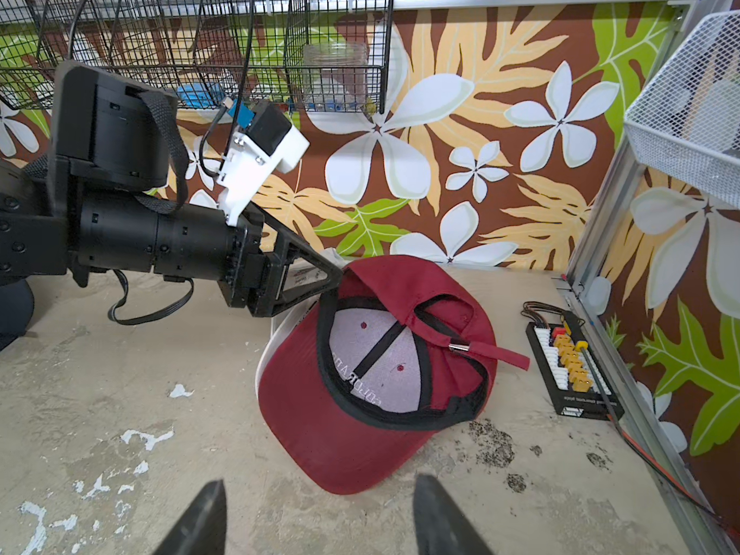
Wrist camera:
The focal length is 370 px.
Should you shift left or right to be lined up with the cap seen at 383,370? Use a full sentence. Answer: To reach the cap seen at 383,370, the hand has to go right.
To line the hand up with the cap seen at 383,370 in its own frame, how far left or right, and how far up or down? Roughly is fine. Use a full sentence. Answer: To center the cap seen at 383,370 on the tool axis, the gripper moves 3 in to the right and 8 in down.
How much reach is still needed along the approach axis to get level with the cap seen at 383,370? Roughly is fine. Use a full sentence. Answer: The fingertips would come level with the cap seen at 383,370 after a forward move of 12 in.
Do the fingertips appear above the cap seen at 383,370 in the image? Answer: No.
